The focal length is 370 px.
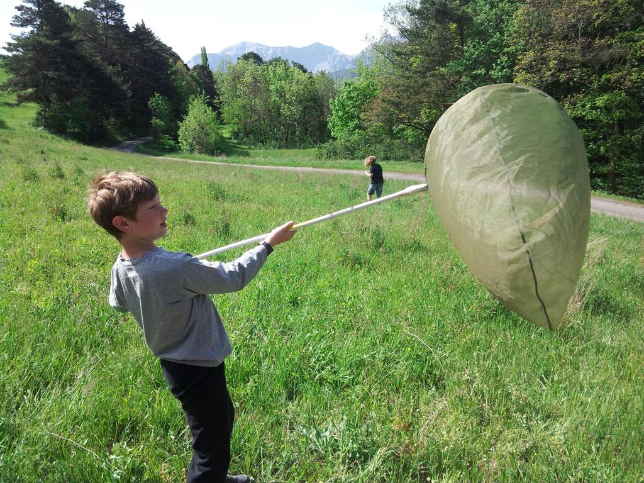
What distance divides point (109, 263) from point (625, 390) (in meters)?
5.92

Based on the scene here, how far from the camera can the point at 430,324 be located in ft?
12.8

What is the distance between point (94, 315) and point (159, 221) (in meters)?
2.33

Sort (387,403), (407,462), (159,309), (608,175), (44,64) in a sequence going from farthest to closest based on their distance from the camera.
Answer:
(44,64) → (608,175) → (387,403) → (407,462) → (159,309)

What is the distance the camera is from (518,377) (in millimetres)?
3156

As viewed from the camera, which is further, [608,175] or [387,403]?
[608,175]

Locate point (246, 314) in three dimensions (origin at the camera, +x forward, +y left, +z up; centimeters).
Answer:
(385, 80, -77)

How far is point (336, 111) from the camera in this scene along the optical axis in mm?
51562

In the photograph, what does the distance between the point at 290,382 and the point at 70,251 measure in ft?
13.9

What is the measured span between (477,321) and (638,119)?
23494mm

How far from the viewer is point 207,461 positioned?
6.64 ft

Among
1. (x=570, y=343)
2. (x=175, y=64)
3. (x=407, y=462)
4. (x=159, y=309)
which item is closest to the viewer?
(x=159, y=309)

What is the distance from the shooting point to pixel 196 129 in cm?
4078

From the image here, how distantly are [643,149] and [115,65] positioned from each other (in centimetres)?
5611

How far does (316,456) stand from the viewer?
2.36 m

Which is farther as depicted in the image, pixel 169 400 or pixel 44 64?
pixel 44 64

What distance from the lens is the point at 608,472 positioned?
2234 millimetres

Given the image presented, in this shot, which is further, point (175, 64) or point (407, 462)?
point (175, 64)

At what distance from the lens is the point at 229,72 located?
6712 centimetres

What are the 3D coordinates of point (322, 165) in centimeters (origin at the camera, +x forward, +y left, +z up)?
(2850, -7, 589)

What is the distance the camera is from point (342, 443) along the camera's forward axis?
2357mm

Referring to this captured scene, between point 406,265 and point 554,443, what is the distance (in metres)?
3.33

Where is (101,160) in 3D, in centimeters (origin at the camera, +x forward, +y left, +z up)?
(2003, 1205, 445)
